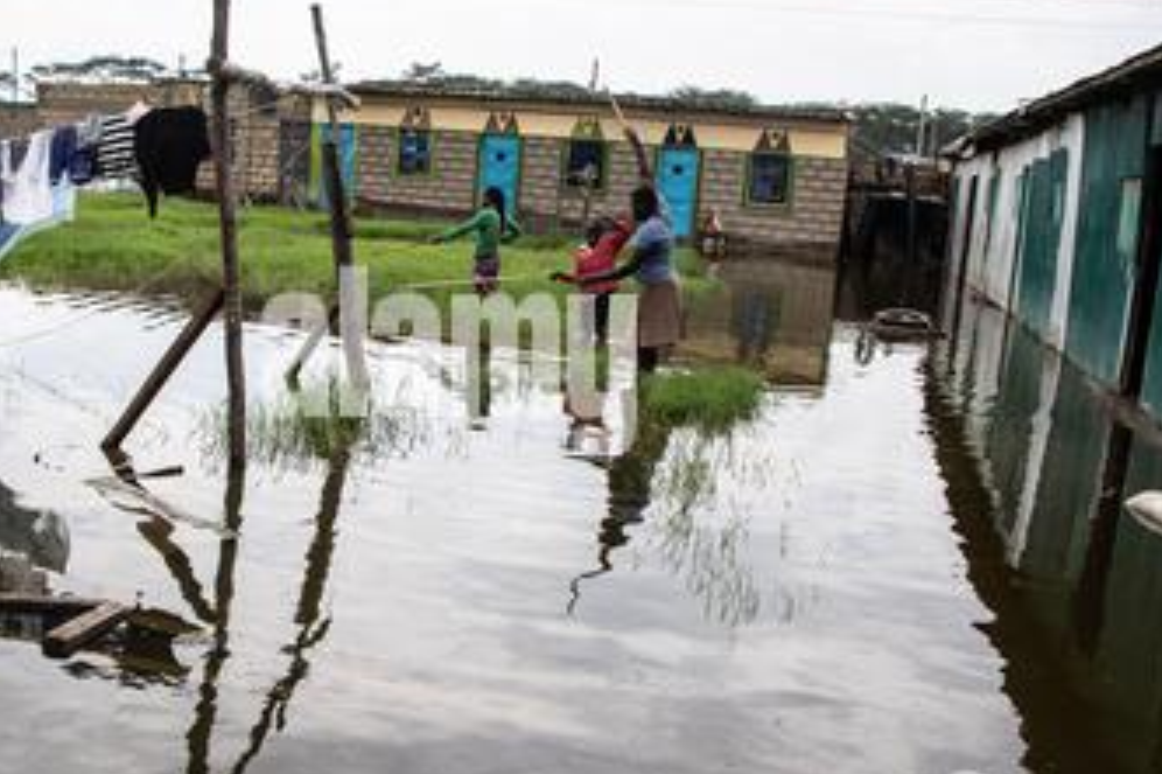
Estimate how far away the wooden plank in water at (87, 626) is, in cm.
510.2
